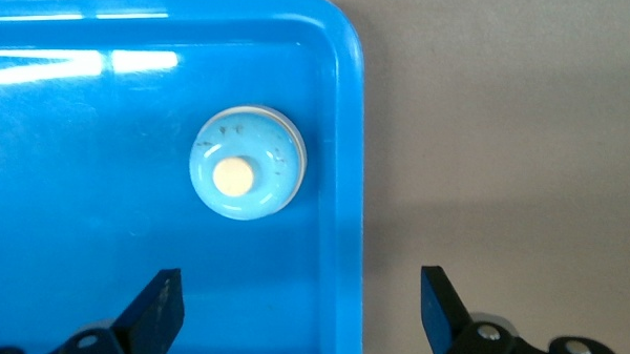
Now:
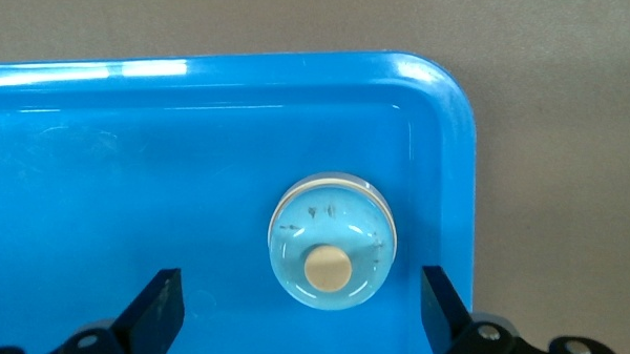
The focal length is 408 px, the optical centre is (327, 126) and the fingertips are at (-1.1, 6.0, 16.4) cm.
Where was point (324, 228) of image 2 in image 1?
[233, 143]
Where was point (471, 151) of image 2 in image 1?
[360, 80]
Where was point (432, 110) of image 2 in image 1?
[328, 45]
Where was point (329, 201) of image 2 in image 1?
[238, 121]
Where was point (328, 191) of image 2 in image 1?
[240, 115]
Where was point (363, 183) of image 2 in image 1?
[275, 112]
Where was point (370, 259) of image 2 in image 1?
[271, 171]
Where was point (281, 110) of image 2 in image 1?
[211, 48]
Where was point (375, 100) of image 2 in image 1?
[288, 39]
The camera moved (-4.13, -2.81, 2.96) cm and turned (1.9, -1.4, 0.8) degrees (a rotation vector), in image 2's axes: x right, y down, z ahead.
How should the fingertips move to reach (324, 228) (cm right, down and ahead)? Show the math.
Match in image 1: (233, 143)
Lens distortion: small
Corrected for the turn = (233, 143) rotated by (-1.9, 1.4, -0.8) degrees = (244, 158)
Disparity in x = 244 − 324 = -80 px
Pixels from centre = 244 − 327 = -83 px
Depth = (focal length × move right − pixels from centre × move ahead) / disparity = (408 × (-4.13) − (-83) × 2.96) / (-80) = (-1685.04 − (-245.68)) / (-80) = -1439.36 / (-80) = 18.0 cm
Right of the camera = (x − centre x) × depth / focal length = (324 − 327) × 18.0 / 408 = -0.1 cm
Down from the camera = (y − centre y) × depth / focal length = (228 − 126) × 18.0 / 408 = 4.5 cm
From the fingertips = (right, down, depth) − fingertips = (-0.1, 4.5, 18.0) − (-1.1, 6.0, 16.4) = (1.0, -1.5, 1.6) cm
Would closing now pinch that exact spot? no
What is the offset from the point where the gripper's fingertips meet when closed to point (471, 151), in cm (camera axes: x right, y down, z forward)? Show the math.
Match in image 1: (360, 80)
Lens distortion: small
Corrected for the turn = (360, 80) rotated by (-1.9, 1.4, -0.8) degrees = (369, 93)
Disparity in x = 369 − 471 = -102 px
Pixels from centre = 369 − 327 = 42 px
Depth = (focal length × move right − pixels from centre × move ahead) / disparity = (408 × (-4.13) − 42 × 2.96) / (-102) = (-1685.04 − 124.32) / (-102) = -1809.36 / (-102) = 17.7 cm
Right of the camera = (x − centre x) × depth / focal length = (471 − 327) × 17.7 / 408 = 6.2 cm
Down from the camera = (y − centre y) × depth / focal length = (151 − 126) × 17.7 / 408 = 1.1 cm
From the fingertips = (right, down, depth) − fingertips = (6.2, 1.1, 17.7) − (-1.1, 6.0, 16.4) = (7.3, -4.9, 1.3) cm
Would closing now pinch that exact spot? no
